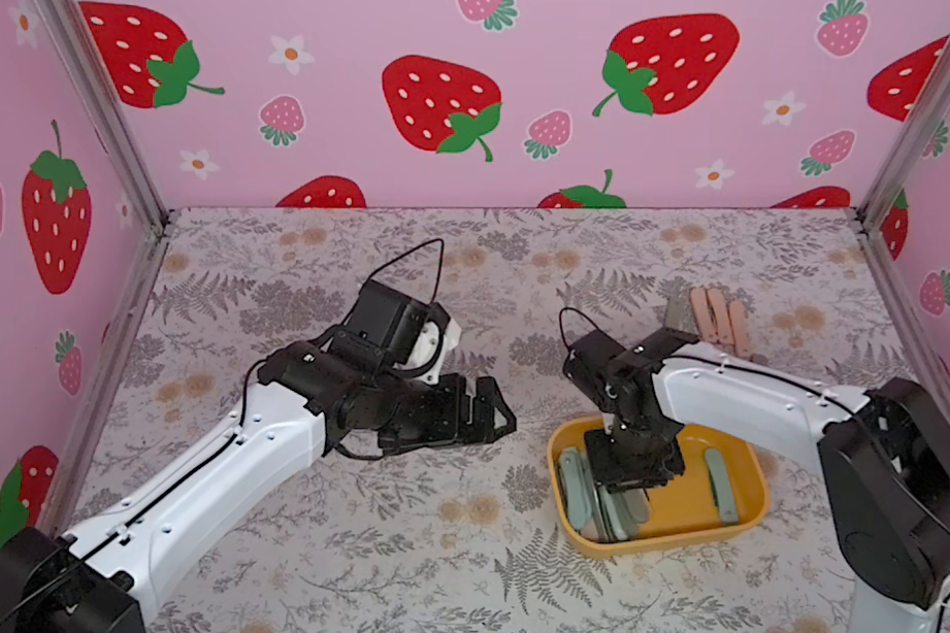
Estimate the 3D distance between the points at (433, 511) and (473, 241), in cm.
45.1
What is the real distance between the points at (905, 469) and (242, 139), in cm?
97.8
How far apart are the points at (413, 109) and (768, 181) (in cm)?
59.2
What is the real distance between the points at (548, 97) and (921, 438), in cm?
73.3
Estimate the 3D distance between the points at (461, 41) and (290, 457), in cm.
68.0
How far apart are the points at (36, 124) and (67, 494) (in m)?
0.482
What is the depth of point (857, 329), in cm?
109.5
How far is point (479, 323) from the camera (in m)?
1.098
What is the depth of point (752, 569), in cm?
87.0
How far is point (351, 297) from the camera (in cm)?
113.2
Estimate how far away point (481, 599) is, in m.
0.854
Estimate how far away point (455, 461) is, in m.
0.961
